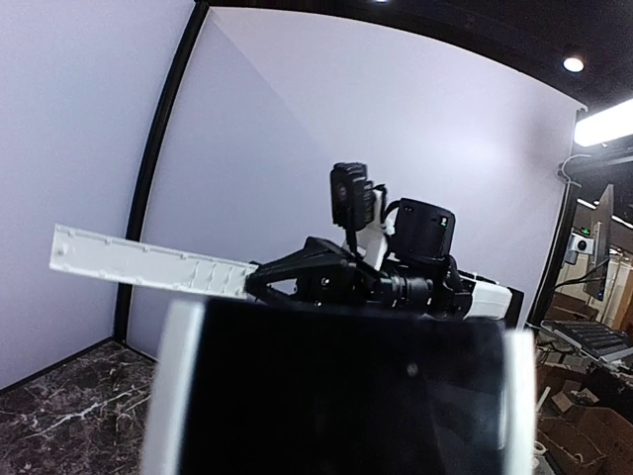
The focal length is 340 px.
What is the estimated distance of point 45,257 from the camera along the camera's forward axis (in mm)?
542

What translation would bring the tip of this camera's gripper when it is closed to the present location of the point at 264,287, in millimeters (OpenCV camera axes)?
(-37, -15, 175)

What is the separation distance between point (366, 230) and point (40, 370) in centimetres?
76.1

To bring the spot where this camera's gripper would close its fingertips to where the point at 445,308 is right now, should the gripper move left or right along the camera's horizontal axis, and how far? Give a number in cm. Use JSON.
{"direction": "right", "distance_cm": 14.8}

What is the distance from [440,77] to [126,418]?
3.209ft

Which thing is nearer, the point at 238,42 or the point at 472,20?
the point at 238,42

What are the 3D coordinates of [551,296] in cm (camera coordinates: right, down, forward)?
(56.4, 13.3, 64.1)

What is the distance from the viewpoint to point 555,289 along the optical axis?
63.9 cm

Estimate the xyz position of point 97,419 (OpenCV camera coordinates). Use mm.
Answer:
(-398, 340, 492)

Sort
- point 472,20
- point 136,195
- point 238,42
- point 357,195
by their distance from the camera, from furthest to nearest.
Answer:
point 472,20
point 136,195
point 238,42
point 357,195

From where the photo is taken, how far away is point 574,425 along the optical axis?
142.0 cm

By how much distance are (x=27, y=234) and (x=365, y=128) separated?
0.729 metres

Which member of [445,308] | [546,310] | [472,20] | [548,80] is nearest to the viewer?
[445,308]

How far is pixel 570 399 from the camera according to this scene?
7.620ft

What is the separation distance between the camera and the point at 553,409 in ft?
7.703

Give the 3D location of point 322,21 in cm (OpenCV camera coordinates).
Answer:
(3.5, -52.4, 70.4)

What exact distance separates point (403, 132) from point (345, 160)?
5.65 inches

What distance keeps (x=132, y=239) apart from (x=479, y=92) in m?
0.930

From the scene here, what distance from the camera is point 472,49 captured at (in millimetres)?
2366

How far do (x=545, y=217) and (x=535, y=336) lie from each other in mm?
280

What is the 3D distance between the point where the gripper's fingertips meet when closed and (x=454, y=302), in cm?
30.3

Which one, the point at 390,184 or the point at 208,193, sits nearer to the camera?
the point at 390,184

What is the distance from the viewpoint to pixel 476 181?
26.80 inches

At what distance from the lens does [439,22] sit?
220.3 centimetres

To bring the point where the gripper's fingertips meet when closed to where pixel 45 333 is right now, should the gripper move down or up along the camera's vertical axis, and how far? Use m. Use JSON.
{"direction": "down", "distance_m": 0.153}

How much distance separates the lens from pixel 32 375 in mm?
508
